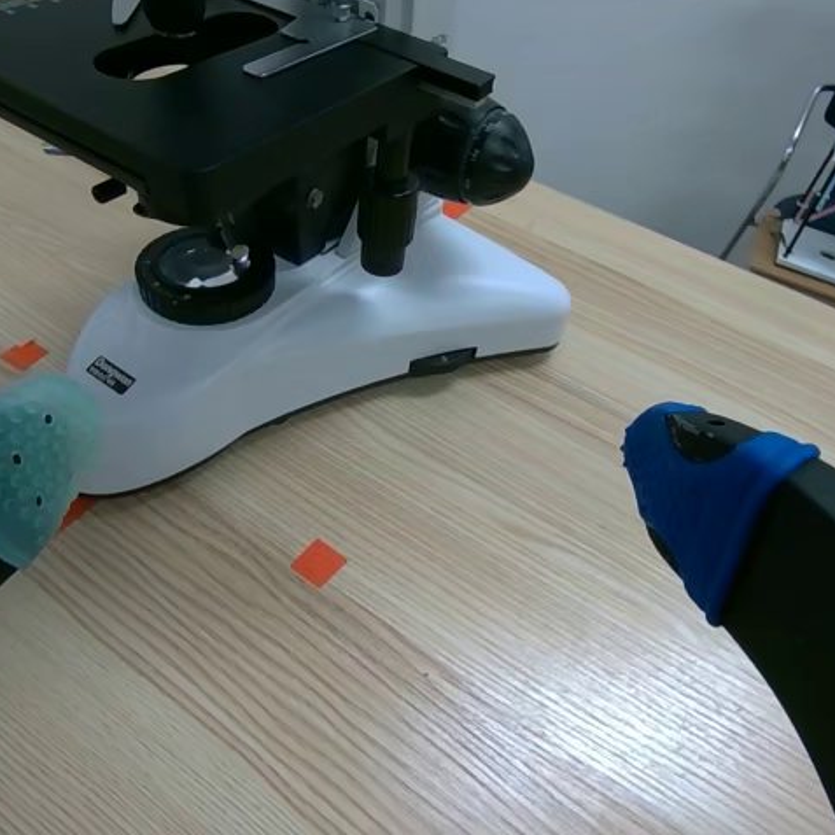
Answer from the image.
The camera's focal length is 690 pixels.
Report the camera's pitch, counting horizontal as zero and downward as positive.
Around 49 degrees
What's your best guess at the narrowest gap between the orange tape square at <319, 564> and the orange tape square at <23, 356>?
Around 19.5 cm
